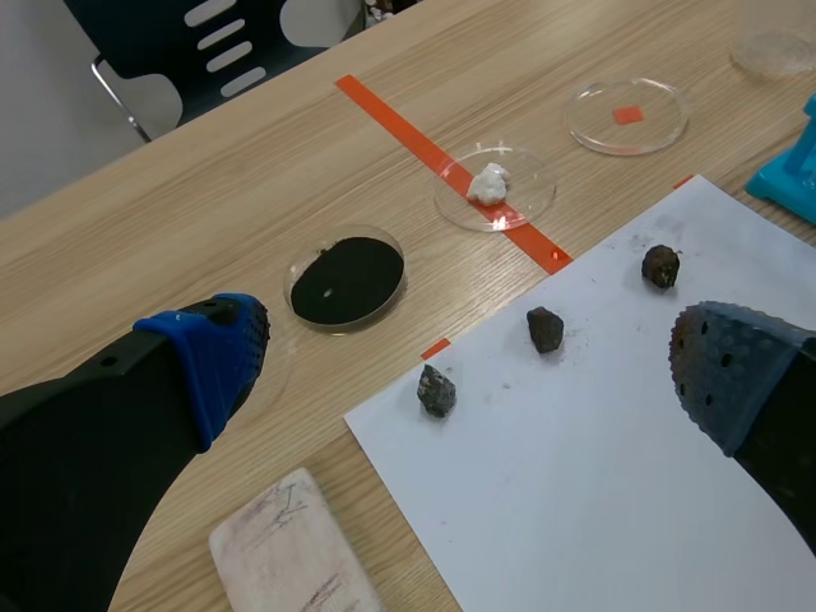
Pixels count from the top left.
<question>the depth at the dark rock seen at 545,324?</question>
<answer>Depth: 29.1 cm.</answer>
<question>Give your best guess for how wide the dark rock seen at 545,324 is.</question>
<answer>Probably around 1.8 cm.</answer>
